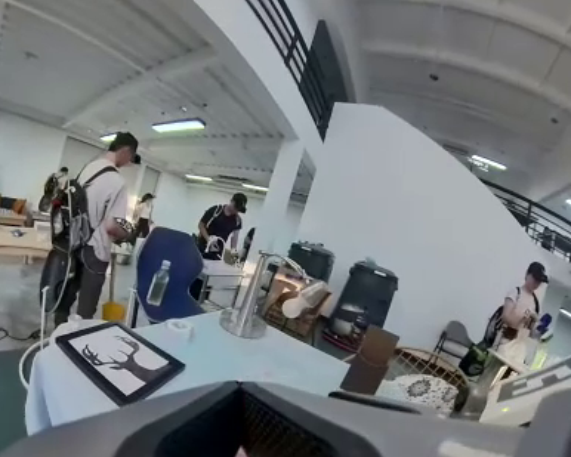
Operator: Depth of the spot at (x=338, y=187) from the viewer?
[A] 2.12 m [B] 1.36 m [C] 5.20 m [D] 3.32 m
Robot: [D] 3.32 m
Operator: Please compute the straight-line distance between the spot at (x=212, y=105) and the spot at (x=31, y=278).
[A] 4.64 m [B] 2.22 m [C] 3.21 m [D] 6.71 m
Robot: [C] 3.21 m
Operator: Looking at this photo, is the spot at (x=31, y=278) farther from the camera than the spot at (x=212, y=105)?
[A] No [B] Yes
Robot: [A] No
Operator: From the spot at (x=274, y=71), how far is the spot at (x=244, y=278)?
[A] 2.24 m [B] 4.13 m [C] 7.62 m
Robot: [A] 2.24 m
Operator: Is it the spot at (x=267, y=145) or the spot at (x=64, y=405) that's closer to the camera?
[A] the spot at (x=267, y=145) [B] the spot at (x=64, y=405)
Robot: [B] the spot at (x=64, y=405)
